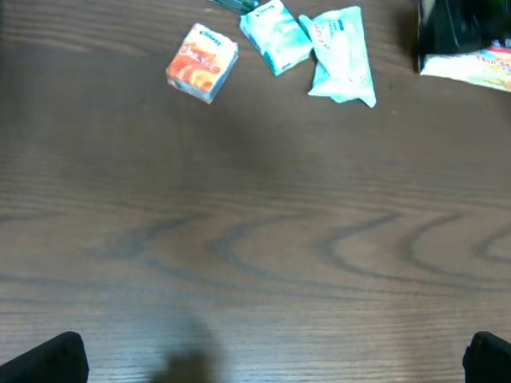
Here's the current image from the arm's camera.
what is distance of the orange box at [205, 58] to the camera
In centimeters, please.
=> roughly 41.8 cm
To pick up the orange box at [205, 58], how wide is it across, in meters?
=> roughly 0.056 m
